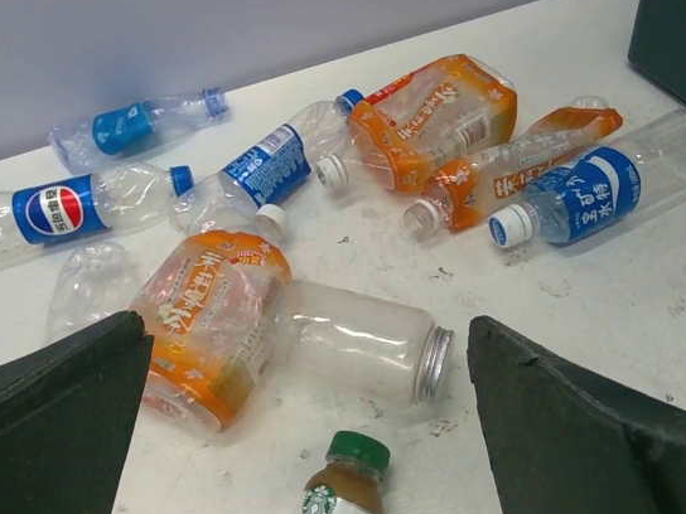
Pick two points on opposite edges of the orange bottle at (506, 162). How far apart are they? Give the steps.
Actual span ≈ 21.6 cm
Edges: (409, 229), (602, 98)
Span in pixels = √((602 − 409)² + (229 − 98)²) = 233 px
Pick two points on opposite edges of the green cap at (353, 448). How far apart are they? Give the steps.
Actual span ≈ 3.8 cm
Edges: (331, 441), (388, 459)
Span in pixels = √((388 − 331)² + (459 − 441)²) = 60 px
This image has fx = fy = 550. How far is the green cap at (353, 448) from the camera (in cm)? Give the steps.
Depth = focal length × actual span ÷ span in pixels = 550 × 3.8 ÷ 60 = 34.8 cm
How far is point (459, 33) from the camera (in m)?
0.670
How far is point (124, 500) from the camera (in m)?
0.392
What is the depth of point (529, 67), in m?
0.612
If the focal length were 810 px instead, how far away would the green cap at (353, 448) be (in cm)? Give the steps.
Depth = focal length × actual span ÷ span in pixels = 810 × 3.8 ÷ 60 = 51.3 cm
